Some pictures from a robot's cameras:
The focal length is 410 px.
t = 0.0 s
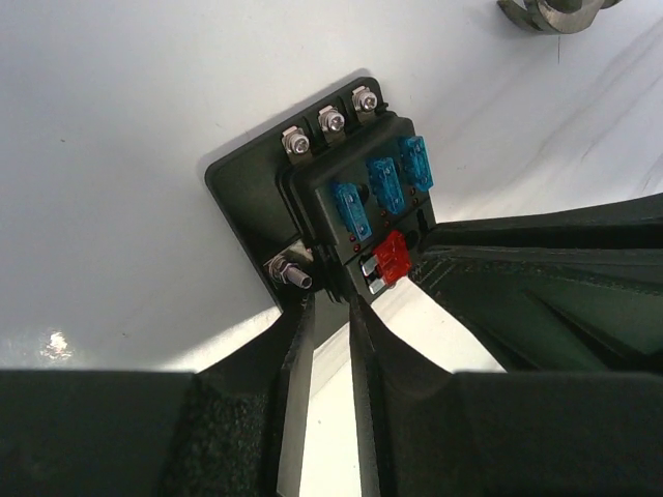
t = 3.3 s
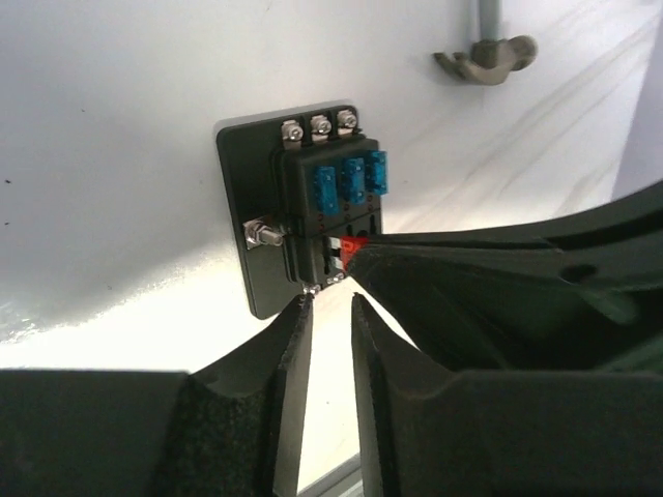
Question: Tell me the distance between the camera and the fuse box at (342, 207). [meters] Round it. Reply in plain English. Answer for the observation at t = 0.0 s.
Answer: Close to 0.12 metres.

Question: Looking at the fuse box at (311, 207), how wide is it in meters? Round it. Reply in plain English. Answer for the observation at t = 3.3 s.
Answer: Around 0.07 metres, I'd say.

